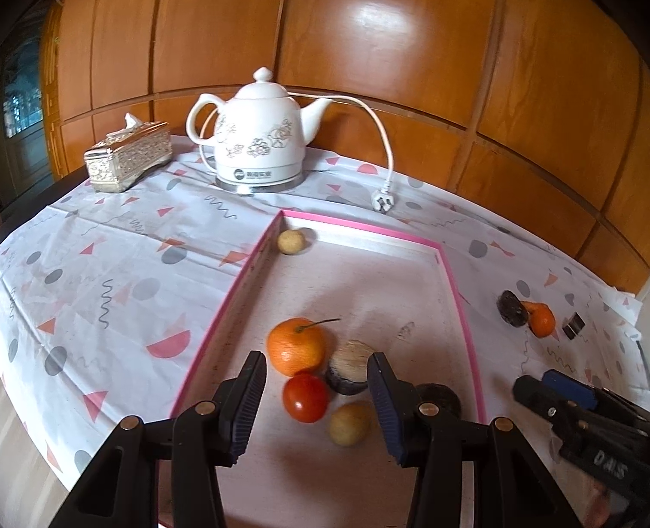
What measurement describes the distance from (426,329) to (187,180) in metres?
0.421

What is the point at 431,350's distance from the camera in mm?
201

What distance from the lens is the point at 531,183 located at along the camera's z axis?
1.282ft

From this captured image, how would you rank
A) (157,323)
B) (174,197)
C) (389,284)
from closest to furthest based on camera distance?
1. (157,323)
2. (389,284)
3. (174,197)

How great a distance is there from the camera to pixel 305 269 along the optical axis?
0.843 ft

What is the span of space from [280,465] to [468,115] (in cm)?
54.6

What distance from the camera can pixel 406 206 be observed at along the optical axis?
0.425m

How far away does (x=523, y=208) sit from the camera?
1.392 ft

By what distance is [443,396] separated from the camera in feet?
0.480

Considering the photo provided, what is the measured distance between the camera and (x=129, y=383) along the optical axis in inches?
5.42

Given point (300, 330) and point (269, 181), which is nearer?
point (300, 330)

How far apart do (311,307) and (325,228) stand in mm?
108

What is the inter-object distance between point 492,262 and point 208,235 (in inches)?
15.28

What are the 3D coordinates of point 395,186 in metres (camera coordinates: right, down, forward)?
(0.128, -0.142, 0.457)

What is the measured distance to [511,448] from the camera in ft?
0.159

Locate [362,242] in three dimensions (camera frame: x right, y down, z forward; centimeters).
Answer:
(4.2, -2.5, 29.8)

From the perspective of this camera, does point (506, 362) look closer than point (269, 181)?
Yes

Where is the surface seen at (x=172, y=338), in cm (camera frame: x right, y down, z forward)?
(-12.0, 5.7, 17.7)

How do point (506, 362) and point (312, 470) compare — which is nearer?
point (312, 470)

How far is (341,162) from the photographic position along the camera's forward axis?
45.7cm

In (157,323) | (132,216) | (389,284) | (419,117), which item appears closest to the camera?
(157,323)

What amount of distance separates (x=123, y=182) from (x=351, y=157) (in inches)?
17.41

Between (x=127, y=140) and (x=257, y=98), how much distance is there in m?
0.266
